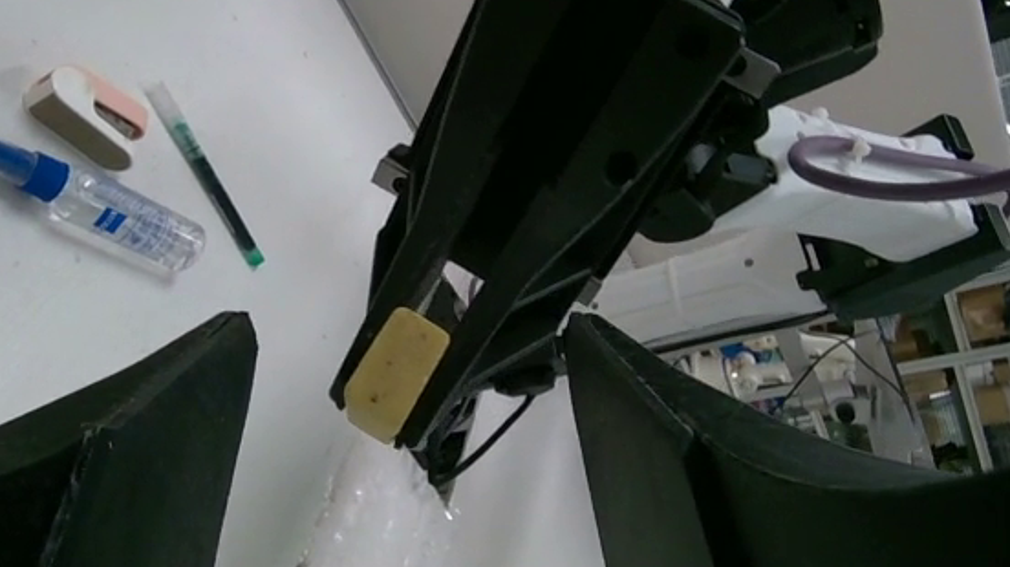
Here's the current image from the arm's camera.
What's the distance from my viewpoint to the tan eraser? Tell me briefly.
Answer:
Roughly 15 cm from the viewpoint.
I'd like the real length of the tan eraser, please. Tell me briefly.
Answer:
Looks like 3 cm.
